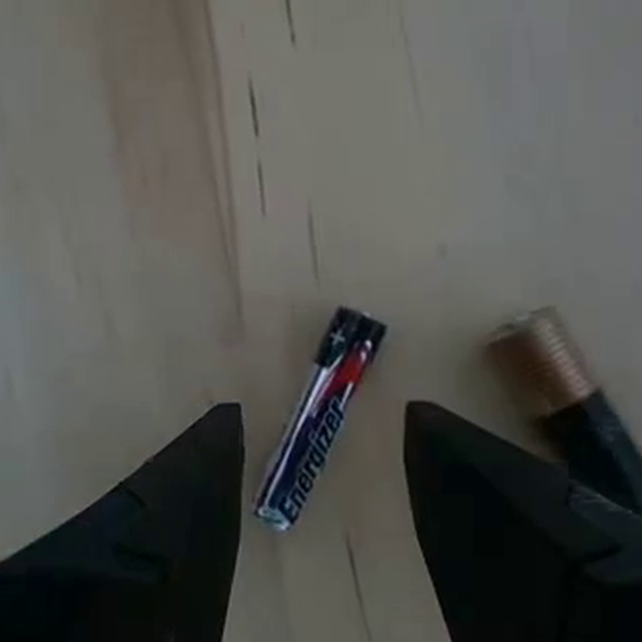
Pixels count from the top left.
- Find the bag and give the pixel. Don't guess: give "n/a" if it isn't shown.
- n/a
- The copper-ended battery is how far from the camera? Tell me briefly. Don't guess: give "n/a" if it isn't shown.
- It's about 11.7 cm away.
